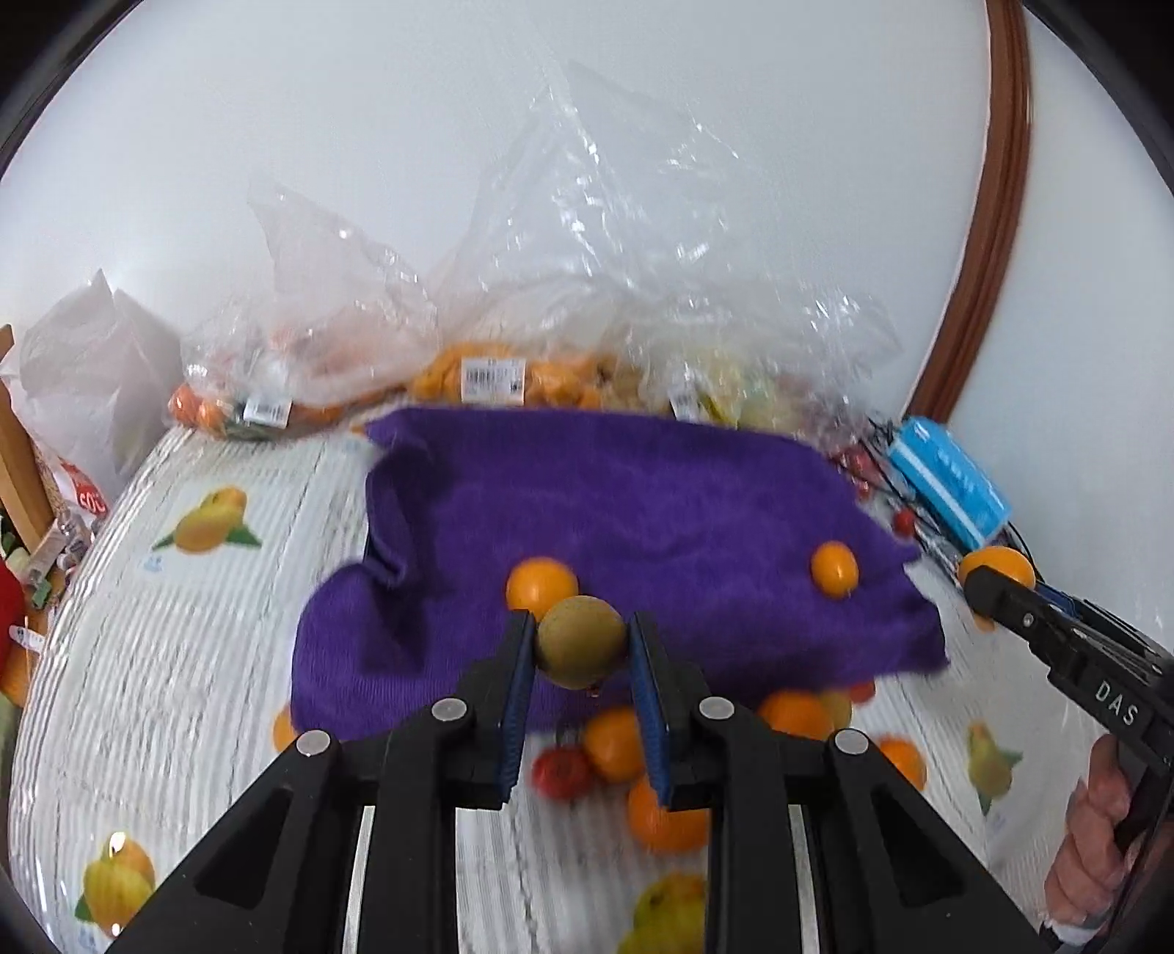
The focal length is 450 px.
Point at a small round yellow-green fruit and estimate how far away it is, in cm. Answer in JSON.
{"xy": [580, 647], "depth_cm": 10.7}
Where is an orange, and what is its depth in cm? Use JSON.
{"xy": [609, 740], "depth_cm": 15.7}
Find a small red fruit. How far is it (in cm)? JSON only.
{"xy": [560, 773], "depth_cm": 15.1}
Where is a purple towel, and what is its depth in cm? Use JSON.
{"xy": [695, 525], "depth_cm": 29.8}
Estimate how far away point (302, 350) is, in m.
0.26
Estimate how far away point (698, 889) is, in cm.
13.0
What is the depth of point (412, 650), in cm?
18.8
